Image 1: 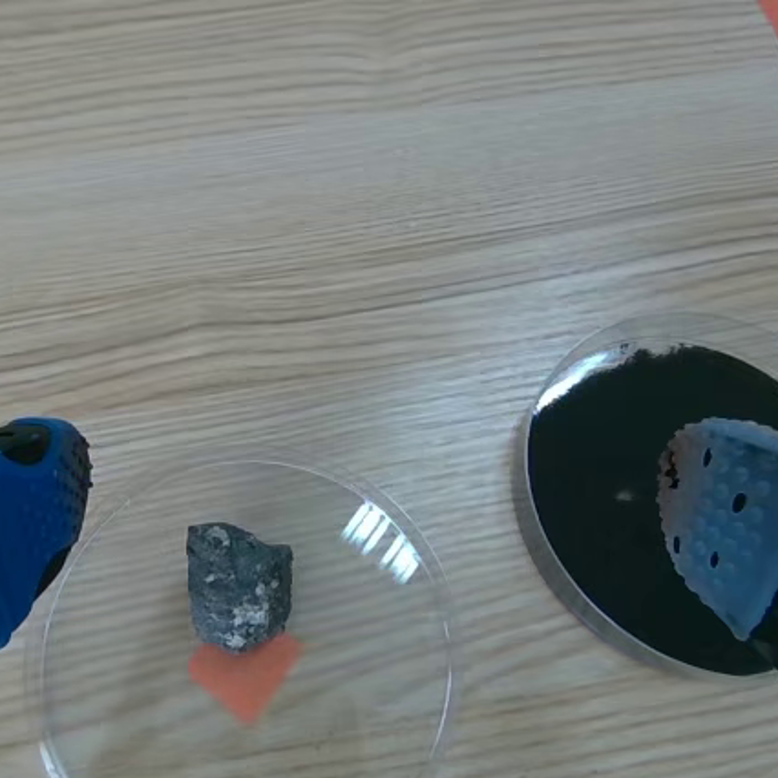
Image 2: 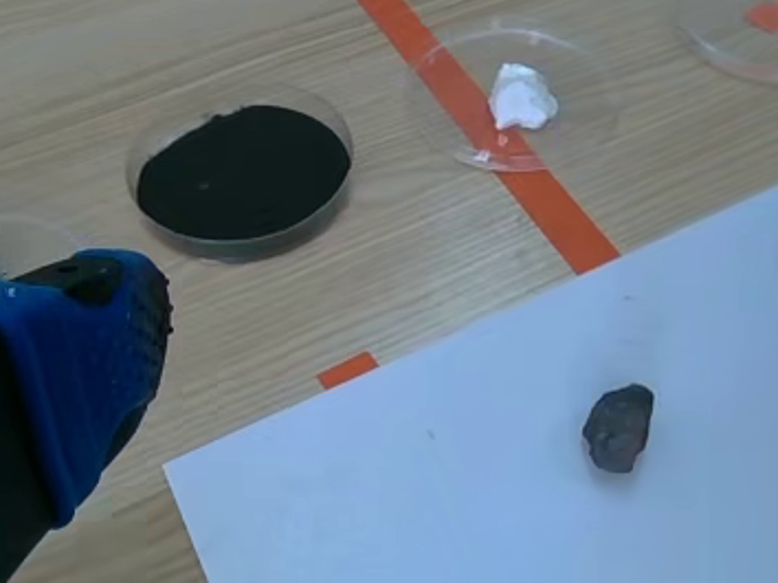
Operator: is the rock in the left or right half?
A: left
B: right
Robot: B
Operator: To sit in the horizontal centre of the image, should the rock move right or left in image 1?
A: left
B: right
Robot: B
